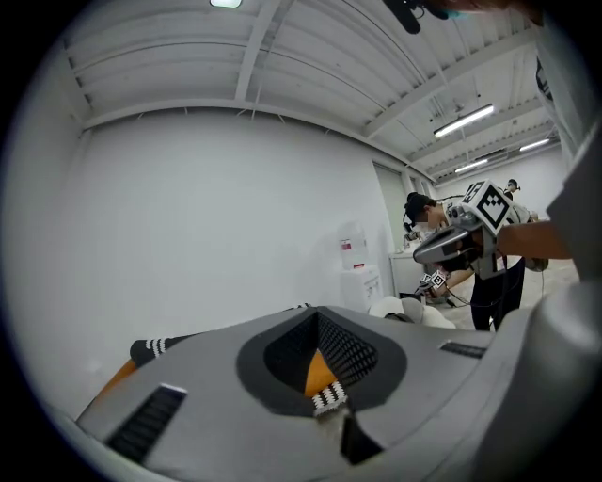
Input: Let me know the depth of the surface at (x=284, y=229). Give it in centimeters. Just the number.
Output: 124.7
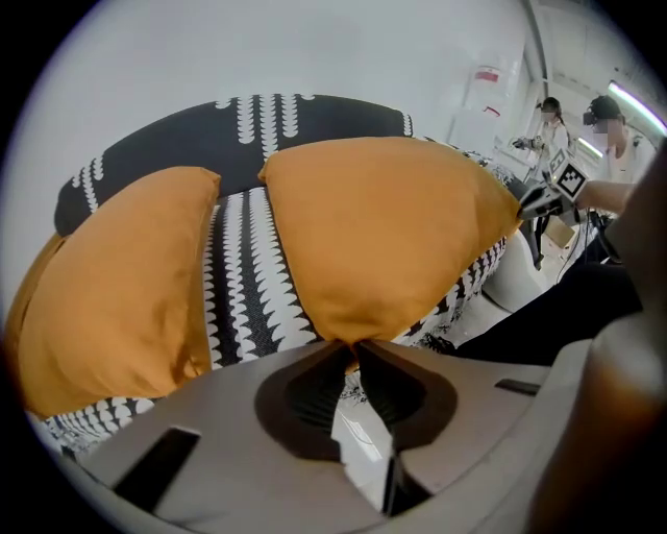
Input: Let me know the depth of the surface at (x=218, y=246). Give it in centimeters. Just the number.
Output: 23.7
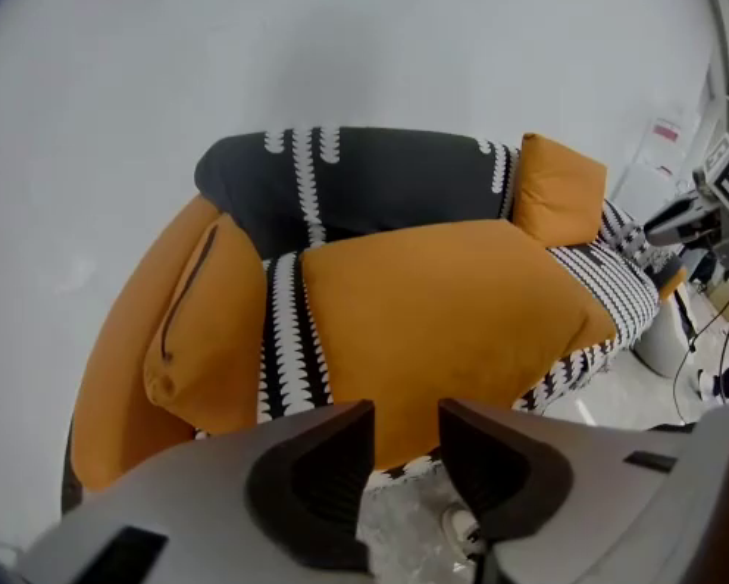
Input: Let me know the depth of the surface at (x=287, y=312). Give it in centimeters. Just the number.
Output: 41.4
